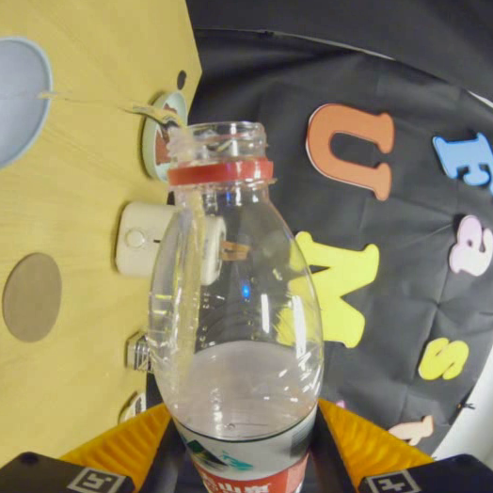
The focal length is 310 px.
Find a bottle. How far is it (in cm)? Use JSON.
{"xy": [235, 316], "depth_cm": 8.9}
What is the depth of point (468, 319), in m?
1.051
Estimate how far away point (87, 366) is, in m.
0.413
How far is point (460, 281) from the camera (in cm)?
101.8
